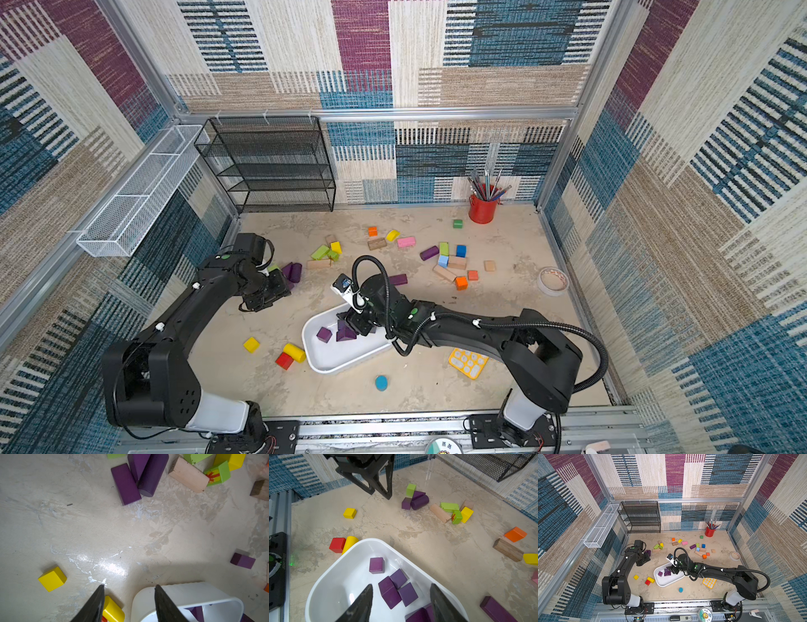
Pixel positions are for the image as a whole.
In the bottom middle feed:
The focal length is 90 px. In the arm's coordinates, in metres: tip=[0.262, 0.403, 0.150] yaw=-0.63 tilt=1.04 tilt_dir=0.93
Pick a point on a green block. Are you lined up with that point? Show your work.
Green block: pixel (411, 489)
Spot straight below the gripper: (401, 596)
Offset right in the picture ≈ 0.033 m
Offset up in the picture ≈ 0.318 m
Picture right, in the arm's axes = (cos(yaw), sin(yaw)) = (cos(-0.63), sin(-0.63)) = (0.808, -0.589)
Picture up, in the arm's axes = (-sin(yaw), cos(yaw)) = (0.589, 0.808)
Move = offset right · picture right + offset up · picture up = 0.033 · (0.808, -0.589) + 0.318 · (0.589, 0.808) = (0.214, 0.238) m
New position = tip + move = (0.262, 0.403) + (0.214, 0.238) = (0.476, 0.641) m
Length of the move = √(0.214² + 0.238²) = 0.320 m
Lined up (within 0.02 m)? 0.320 ≥ 0.02, so no
